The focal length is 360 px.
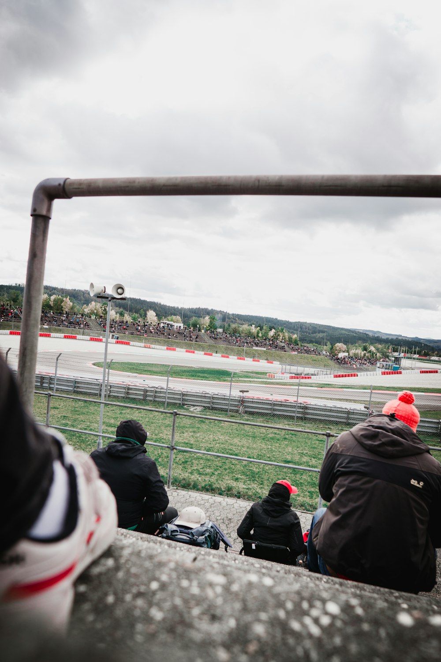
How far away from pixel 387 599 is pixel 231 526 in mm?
4611

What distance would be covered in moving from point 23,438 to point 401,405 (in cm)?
252

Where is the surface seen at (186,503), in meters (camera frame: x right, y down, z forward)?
(-0.55, 2.79, 5.81)

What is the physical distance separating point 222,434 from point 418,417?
10.3m

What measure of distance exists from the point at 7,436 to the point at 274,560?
3.52 m

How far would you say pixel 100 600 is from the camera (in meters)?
0.99

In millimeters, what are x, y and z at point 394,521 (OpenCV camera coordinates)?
(879, 961, 1813)

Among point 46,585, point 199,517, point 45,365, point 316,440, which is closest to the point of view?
point 46,585

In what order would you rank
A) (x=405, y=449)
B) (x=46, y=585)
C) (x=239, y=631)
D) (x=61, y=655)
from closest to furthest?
(x=61, y=655) → (x=46, y=585) → (x=239, y=631) → (x=405, y=449)

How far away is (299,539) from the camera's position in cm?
359

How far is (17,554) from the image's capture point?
0.72 m

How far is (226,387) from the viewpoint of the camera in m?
24.6

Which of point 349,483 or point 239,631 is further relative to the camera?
point 349,483

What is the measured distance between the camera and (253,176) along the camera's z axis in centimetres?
175

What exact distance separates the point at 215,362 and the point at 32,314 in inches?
1599

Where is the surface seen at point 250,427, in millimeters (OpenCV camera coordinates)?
(1189, 3849, 14375)

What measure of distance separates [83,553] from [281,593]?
625mm

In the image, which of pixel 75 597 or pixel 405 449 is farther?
pixel 405 449

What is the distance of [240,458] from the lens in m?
5.50

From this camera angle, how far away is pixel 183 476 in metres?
8.01

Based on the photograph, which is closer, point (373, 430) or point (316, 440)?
point (373, 430)

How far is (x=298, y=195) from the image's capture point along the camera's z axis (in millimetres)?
1706

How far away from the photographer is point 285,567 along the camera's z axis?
5.19 ft
